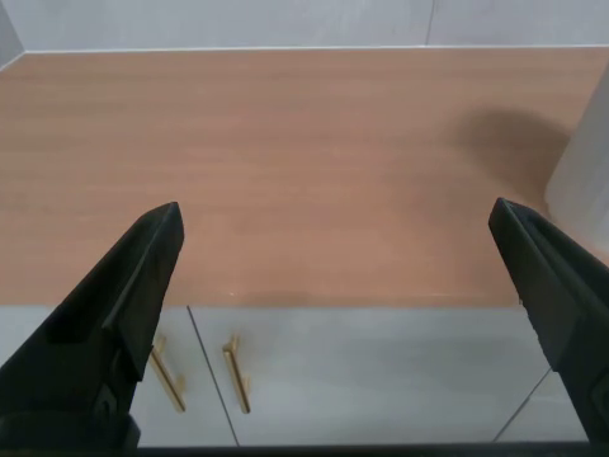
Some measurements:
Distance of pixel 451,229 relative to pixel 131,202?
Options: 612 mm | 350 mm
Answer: 350 mm
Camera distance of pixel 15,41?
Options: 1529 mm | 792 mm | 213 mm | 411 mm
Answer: 792 mm
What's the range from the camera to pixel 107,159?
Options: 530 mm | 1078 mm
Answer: 530 mm
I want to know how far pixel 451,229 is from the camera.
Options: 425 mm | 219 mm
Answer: 425 mm
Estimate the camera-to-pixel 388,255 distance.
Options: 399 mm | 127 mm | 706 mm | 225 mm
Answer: 399 mm
